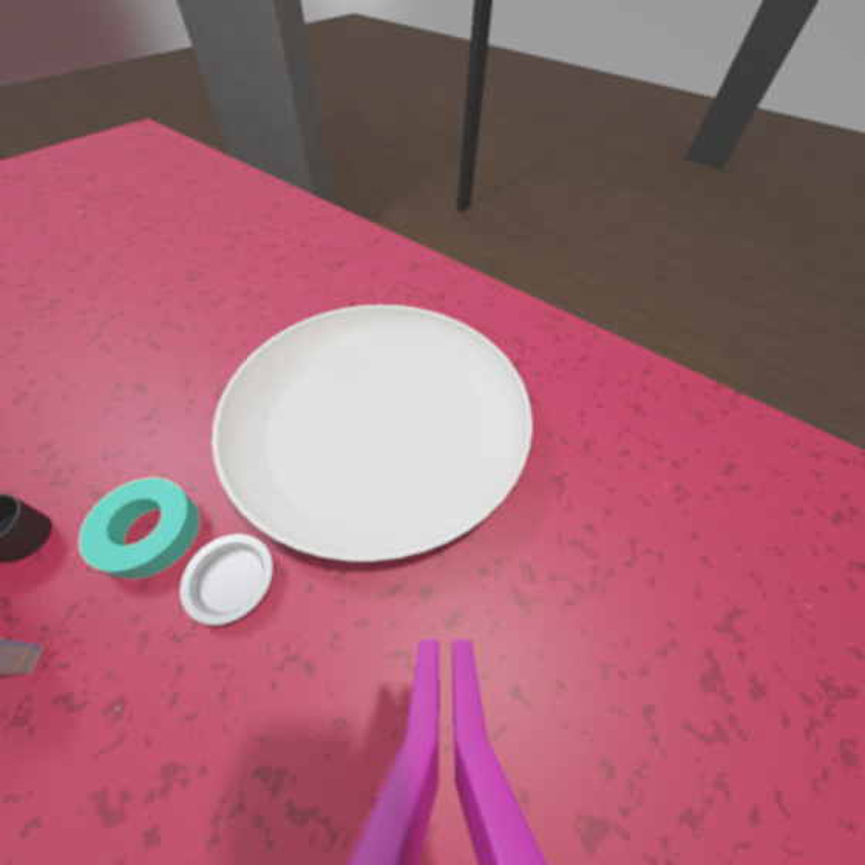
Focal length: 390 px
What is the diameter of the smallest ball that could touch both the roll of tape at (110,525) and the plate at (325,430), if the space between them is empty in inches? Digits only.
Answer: 1.0
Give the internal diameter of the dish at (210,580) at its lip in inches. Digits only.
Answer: 1.7
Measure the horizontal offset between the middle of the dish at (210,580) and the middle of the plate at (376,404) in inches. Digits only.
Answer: 5.8
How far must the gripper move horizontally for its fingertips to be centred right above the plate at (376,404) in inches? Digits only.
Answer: 7.1
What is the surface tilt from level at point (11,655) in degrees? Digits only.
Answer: 90
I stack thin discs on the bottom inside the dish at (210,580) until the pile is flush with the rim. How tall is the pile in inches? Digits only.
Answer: 0.3
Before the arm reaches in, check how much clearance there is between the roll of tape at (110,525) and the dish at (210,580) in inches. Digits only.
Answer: 0.6
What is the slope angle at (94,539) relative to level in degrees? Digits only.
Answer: 0
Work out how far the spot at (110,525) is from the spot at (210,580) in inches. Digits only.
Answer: 2.9
